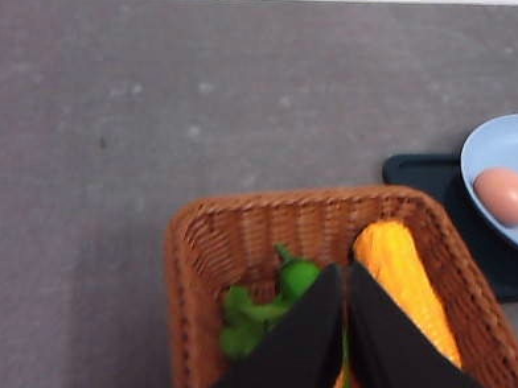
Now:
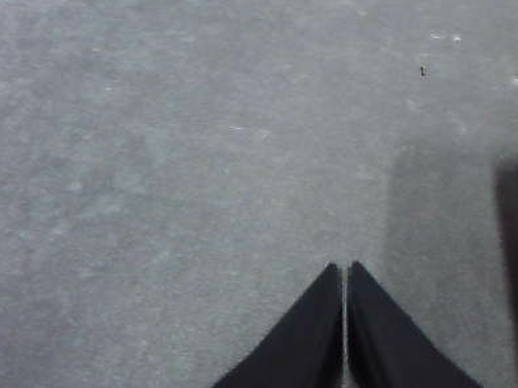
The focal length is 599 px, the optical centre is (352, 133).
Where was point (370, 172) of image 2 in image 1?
[53, 283]
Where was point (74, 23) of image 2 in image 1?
out of view
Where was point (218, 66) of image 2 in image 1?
out of view
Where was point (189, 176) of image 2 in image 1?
out of view
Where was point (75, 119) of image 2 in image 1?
out of view
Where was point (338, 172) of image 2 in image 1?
[21, 293]
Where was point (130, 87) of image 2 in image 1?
out of view
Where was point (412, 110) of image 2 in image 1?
[93, 195]
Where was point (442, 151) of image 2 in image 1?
[121, 236]
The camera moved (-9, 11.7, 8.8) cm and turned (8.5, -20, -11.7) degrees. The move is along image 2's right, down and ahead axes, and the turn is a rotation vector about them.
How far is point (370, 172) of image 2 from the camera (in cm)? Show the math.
Same point in image 1: (53, 283)
Lens distortion: small
Without the rotation = (53, 283) rotated by (-8.5, 20, 11.7) degrees = (246, 319)
Parallax in y = 319 - 172 = 147 px
Pixels from centre = 319 - 133 = 186 px
Depth = (focal length × move down - pixels from centre × move ahead) / parallax = (599 × 11.7 - 186 × 8.8) / 147 = (7008.3 - 1636.8) / 147 = 5371.5 / 147 = 36.5 cm
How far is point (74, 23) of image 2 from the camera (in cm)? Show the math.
Same point in image 1: out of view, so can't triangulate
Depth ≈ 47.7 cm
